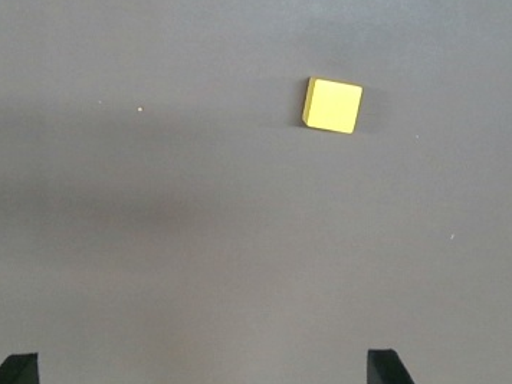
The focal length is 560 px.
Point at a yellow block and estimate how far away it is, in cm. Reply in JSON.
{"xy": [331, 105], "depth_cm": 58.0}
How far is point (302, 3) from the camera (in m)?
0.600
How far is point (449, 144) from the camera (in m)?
0.631
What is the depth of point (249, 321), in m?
0.679
